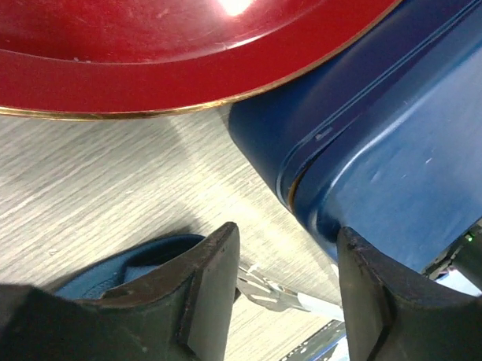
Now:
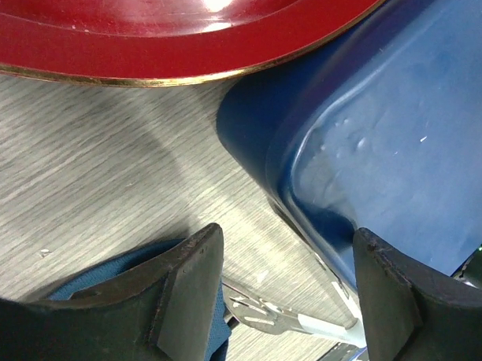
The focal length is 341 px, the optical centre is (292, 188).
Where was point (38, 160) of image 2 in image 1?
[44, 174]
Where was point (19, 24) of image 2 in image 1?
[25, 61]
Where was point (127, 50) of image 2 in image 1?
[124, 79]
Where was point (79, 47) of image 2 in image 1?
[80, 80]
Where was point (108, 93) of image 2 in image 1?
hidden
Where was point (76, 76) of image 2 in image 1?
[78, 112]
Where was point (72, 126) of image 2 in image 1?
[75, 143]
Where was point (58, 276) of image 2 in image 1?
[65, 272]
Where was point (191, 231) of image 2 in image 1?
[187, 230]
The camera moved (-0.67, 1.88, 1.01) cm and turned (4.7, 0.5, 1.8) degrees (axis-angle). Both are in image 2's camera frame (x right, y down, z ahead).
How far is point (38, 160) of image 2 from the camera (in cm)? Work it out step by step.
In image 1: (44, 174)
Lens distortion: small
Without the rotation = (44, 174) rotated by (-4.7, -0.5, -1.8) degrees = (39, 210)
Disparity in y = 210 - 160 = 50 px
Pixels from centre = 210 - 188 = 22 px
Depth = (focal length * move down - pixels from centre * move ahead) / disparity = (341 * 1.88 - 22 * 1.01) / 50 = (641.08 - 22.22) / 50 = 618.86 / 50 = 12.4 cm
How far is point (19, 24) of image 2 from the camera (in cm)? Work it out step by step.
In image 1: (25, 61)
Lens distortion: small
Without the rotation = (25, 61) rotated by (-4.7, -0.5, -1.8) degrees = (24, 99)
Disparity in y = 99 - 24 = 75 px
Pixels from centre = 99 - 188 = -89 px
Depth = (focal length * move down - pixels from centre * move ahead) / disparity = (341 * 1.88 - (-89) * 1.01) / 75 = (641.08 - (-89.89)) / 75 = 730.97 / 75 = 9.7 cm
